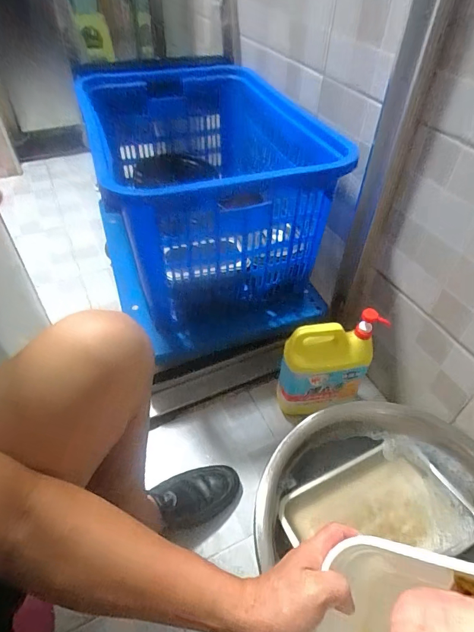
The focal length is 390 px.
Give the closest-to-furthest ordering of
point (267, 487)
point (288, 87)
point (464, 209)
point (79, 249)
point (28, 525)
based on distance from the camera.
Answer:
point (28, 525) → point (464, 209) → point (267, 487) → point (288, 87) → point (79, 249)

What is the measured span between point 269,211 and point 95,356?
45.0 centimetres

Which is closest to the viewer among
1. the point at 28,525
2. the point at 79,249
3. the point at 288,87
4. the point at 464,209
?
the point at 28,525

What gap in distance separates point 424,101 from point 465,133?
8.5 centimetres

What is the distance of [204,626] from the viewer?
0.36 metres

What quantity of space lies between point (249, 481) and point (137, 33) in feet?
7.76

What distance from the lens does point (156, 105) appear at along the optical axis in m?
1.17

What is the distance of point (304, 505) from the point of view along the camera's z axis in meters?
0.72

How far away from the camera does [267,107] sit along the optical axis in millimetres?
1032

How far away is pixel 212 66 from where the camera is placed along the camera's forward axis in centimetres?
110.1

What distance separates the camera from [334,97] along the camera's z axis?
86.3 cm

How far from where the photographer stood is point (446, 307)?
72.0 cm

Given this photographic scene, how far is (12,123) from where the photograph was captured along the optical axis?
1960 mm

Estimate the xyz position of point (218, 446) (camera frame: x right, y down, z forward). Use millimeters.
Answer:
(-42, 295, 885)

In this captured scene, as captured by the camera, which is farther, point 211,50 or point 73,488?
point 211,50

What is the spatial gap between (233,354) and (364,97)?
2.027 ft

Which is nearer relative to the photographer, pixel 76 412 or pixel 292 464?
pixel 76 412

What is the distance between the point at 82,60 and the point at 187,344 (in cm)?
84.6

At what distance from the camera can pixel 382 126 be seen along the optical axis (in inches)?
28.01

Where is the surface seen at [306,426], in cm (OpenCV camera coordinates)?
(13.6, 21.4, 76.2)

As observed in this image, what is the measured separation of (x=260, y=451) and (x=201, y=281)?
39.9 cm

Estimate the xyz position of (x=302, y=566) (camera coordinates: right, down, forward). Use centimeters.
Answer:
(6.2, 23.9, 37.3)

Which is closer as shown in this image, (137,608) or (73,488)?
(137,608)
